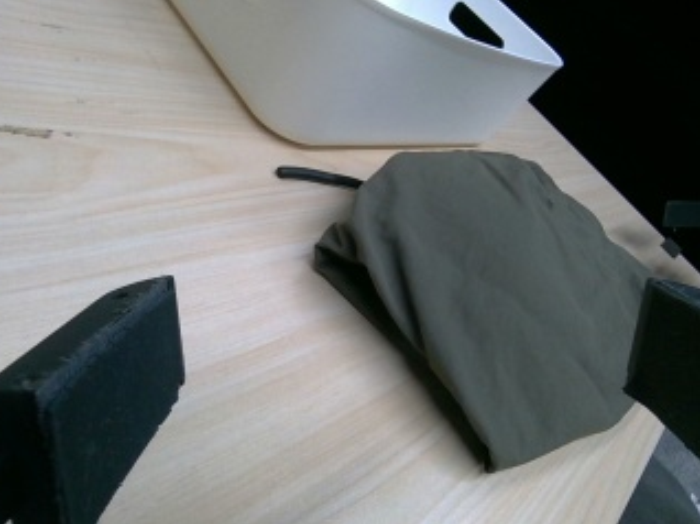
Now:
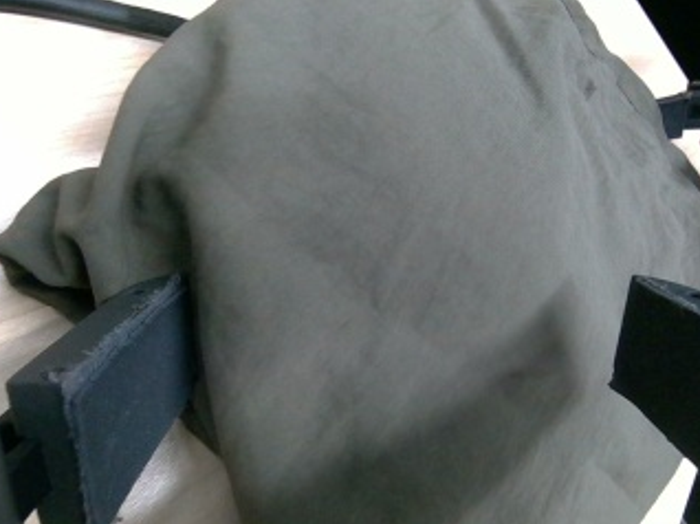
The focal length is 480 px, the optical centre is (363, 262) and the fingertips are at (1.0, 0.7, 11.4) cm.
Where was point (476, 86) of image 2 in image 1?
[491, 196]
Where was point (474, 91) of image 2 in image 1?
[490, 198]
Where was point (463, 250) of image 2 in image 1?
[495, 251]
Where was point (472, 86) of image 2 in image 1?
[489, 196]
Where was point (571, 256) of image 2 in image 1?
[546, 264]
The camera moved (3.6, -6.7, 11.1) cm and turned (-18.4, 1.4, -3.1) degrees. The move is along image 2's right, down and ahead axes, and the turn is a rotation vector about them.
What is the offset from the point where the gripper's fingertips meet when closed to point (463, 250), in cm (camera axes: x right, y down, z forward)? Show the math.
Same point in image 1: (495, 251)
Lens distortion: small
Corrected for the turn = (495, 251) rotated by (18.4, -1.4, 3.1) degrees = (495, 98)
Shift in y = 98 - 250 = -152 px
Pixels from centre = 98 - 262 = -164 px
Depth = (focal length · move down - pixels from centre · move ahead) / shift = (480 · (-6.7) - (-164) · 11.1) / (-152) = (-3216 - (-1820.4)) / (-152) = -1395.6 / (-152) = 9.2 cm
Right of the camera = (x - centre x) · depth / focal length = (463 - 363) · 9.2 / 480 = 1.9 cm
Down from the camera = (y - centre y) · depth / focal length = (250 - 262) · 9.2 / 480 = -0.2 cm
Offset = (right, down, depth) - fingertips = (1.9, -0.2, 9.2) - (1.0, 0.7, 11.4) = (0.9, -0.9, -2.2) cm
Between the fingers? maybe
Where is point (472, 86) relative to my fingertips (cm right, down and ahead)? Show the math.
Same point in image 1: (489, 196)
Lens distortion: too large to triangulate
Estimated depth ≈ 11.1 cm
Right of the camera = (x - centre x) · depth / focal length = (472 - 363) · 11.1 / 480 = 2.5 cm
Down from the camera = (y - centre y) · depth / focal length = (86 - 262) · 11.1 / 480 = -4.1 cm
Offset = (right, down, depth) - fingertips = (2.5, -4.1, 11.1) - (1.0, 0.7, 11.4) = (1.5, -4.8, -0.3) cm
Between the fingers? no
